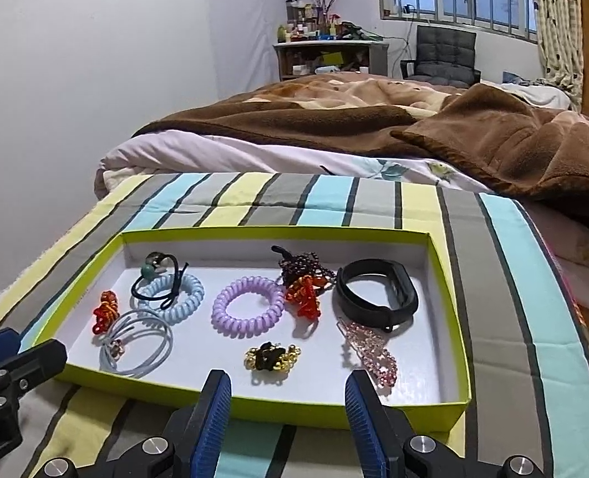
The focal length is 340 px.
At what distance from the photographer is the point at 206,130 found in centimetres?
73.2

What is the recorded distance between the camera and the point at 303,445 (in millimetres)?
156

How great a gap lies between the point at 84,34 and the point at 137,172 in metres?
0.963

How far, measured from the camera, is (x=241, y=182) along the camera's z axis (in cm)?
42.8

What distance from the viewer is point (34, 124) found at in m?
0.980

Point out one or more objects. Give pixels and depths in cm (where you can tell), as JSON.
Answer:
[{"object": "blue coil tie", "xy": [177, 296]}, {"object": "black wristband", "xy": [377, 292], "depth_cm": 25.0}, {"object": "shallow green-rimmed tray", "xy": [266, 411], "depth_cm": 15.6}, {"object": "purple coil hair tie", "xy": [248, 307]}, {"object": "pink beaded clip", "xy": [371, 353], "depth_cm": 19.8}]

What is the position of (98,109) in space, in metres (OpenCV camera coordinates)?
(-0.828, -0.599, 1.235)

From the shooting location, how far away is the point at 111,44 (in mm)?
1187

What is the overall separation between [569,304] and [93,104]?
1596 mm

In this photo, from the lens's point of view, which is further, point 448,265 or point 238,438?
point 448,265

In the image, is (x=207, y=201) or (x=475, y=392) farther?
(x=207, y=201)

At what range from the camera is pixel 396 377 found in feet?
0.612

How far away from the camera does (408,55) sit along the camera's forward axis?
2248mm

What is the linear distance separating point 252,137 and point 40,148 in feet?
3.121

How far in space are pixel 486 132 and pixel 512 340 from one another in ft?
1.767

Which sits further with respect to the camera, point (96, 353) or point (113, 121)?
point (113, 121)

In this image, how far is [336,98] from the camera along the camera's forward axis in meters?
0.990

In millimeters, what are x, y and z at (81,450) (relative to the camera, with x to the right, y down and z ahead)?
(-133, 124, 150)
